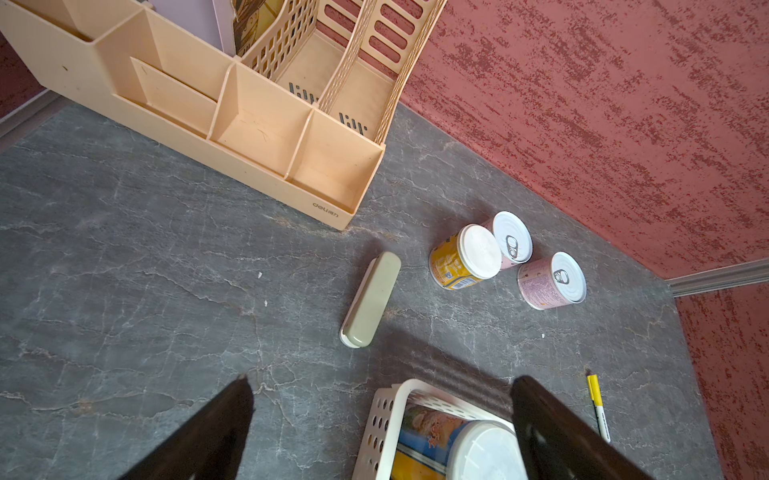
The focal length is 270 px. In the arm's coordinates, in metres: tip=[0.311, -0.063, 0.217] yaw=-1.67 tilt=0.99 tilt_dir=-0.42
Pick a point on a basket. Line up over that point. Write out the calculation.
Basket: at (281, 115)
Spot straight below the gripper: (291, 382)
Error right in the picture ≈ -0.054 m
Error up in the picture ≈ 0.243 m
Picture right, in the arm's axes = (cos(yaw), sin(yaw)) = (cos(-1.67), sin(-1.67)) = (-0.099, -0.995)
Picture up, in the arm's axes = (-sin(yaw), cos(yaw)) = (0.995, -0.099)
Move = error right * picture right + error up * picture up = -0.054 * (-0.099, -0.995) + 0.243 * (0.995, -0.099) = (0.247, 0.030) m
Goal = tip + move = (0.311, -0.063) + (0.247, 0.030) = (0.558, -0.033) m
Distance to move = sqrt(0.247^2 + 0.030^2) = 0.249 m
Lined up before the move (within 0.02 m)? 0.249 >= 0.02, so no
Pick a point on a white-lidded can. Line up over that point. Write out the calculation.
White-lidded can: at (551, 279)
Spot straight below the gripper: (291, 382)
Error right in the picture ≈ 0.346 m
Error up in the picture ≈ 0.126 m
Picture right, in the arm's axes = (cos(yaw), sin(yaw)) = (cos(-1.67), sin(-1.67)) = (-0.099, -0.995)
Picture up, in the arm's axes = (-sin(yaw), cos(yaw)) = (0.995, -0.099)
Move = error right * picture right + error up * picture up = 0.346 * (-0.099, -0.995) + 0.126 * (0.995, -0.099) = (0.091, -0.357) m
Goal = tip + move = (0.311, -0.063) + (0.091, -0.357) = (0.402, -0.420) m
Distance to move = sqrt(0.091^2 + (-0.357)^2) = 0.368 m
Lined up before the move (within 0.02 m)? 0.368 >= 0.02, so no
